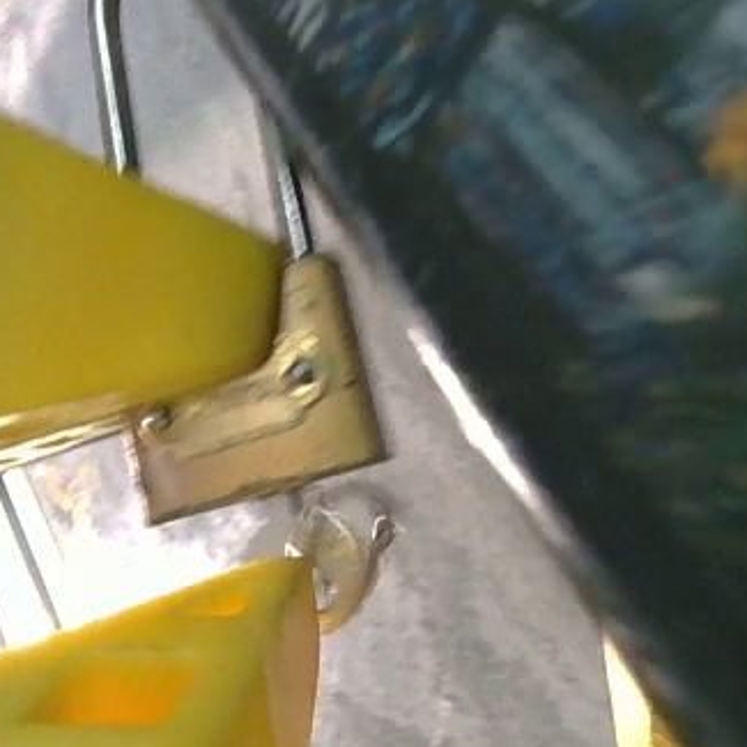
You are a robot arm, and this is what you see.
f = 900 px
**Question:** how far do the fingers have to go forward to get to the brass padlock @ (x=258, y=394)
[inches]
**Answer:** 1.0

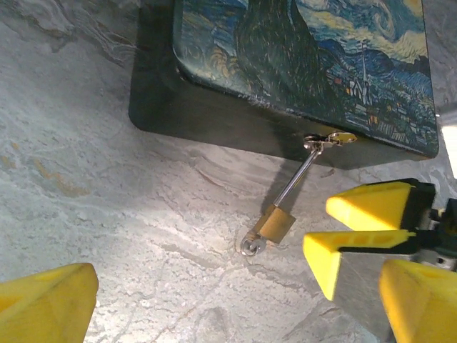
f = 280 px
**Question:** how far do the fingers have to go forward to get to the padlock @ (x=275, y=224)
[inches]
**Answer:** 4.3

